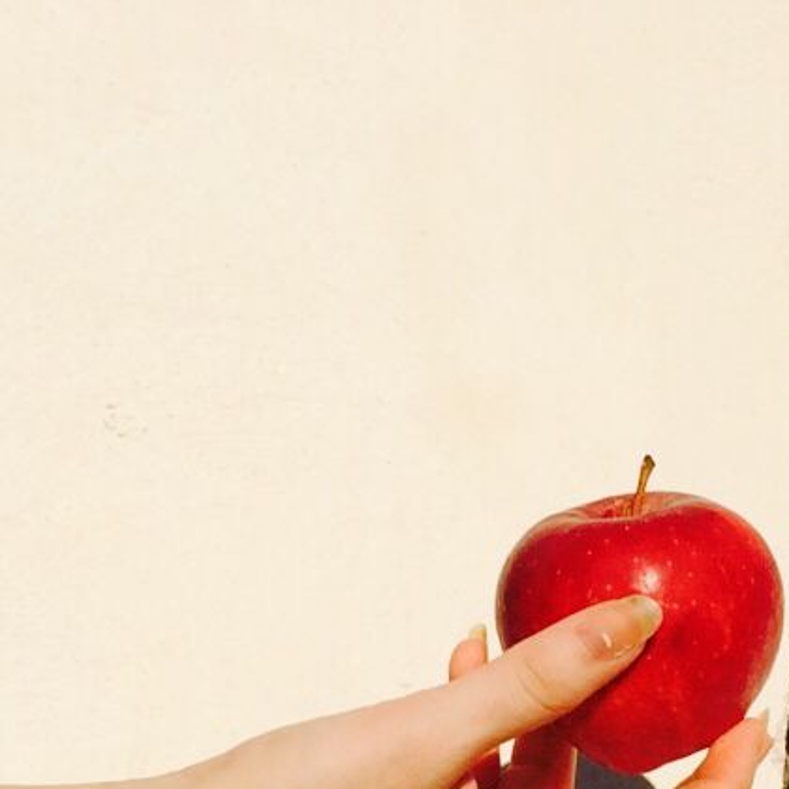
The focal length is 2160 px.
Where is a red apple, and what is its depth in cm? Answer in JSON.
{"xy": [692, 628], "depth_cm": 58.1}
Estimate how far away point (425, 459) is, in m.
0.722
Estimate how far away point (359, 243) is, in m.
0.726
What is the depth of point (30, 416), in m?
0.707
